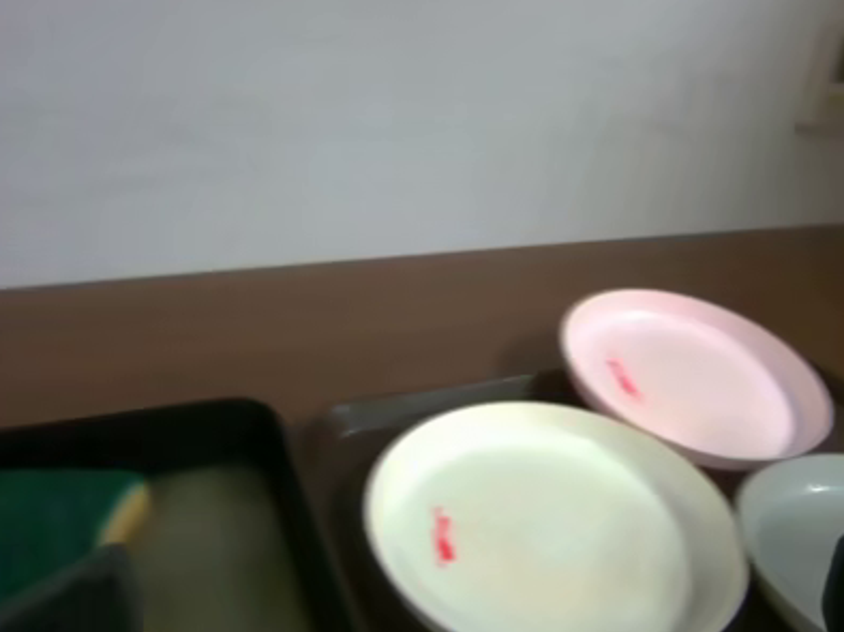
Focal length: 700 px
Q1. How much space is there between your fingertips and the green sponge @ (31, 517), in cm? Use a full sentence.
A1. Measured from the fingertips, the green sponge @ (31, 517) is 27.3 centimeters away.

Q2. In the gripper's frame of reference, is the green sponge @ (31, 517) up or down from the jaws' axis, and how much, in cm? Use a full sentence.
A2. The TCP, moving up or down in the end effector's frame to center on the green sponge @ (31, 517), needs to go 12.3 centimeters down.

